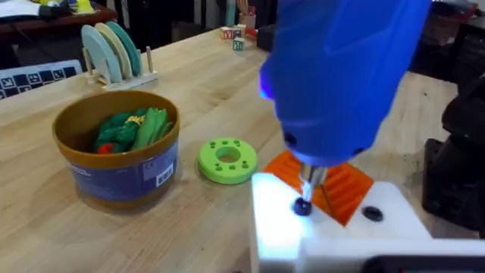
**Verify: width of the bright green disc at pixel (228,156) > 8 inches? (yes/no)**
no

**What depth does the camera see the white holder at pixel (130,83) at?**
about 22.8 inches

**Tell me the distance from the camera to the bright green disc at pixel (228,156).**
about 16.9 inches

